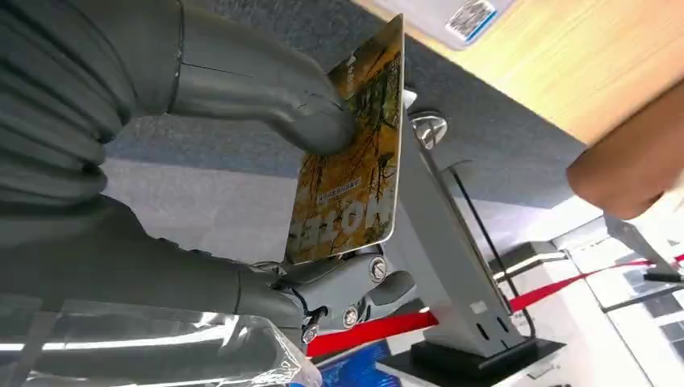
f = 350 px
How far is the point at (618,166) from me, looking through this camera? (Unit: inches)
I'd estimate 18.6 inches.
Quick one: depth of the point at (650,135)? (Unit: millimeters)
About 446 millimeters from the camera.
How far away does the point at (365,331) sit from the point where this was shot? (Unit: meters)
I'd say 0.871 meters.
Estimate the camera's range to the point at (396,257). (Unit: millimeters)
About 1144 millimeters.
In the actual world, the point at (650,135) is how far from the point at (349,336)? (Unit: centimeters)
The distance is about 68.7 centimeters.
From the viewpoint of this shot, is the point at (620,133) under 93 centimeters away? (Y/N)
Y
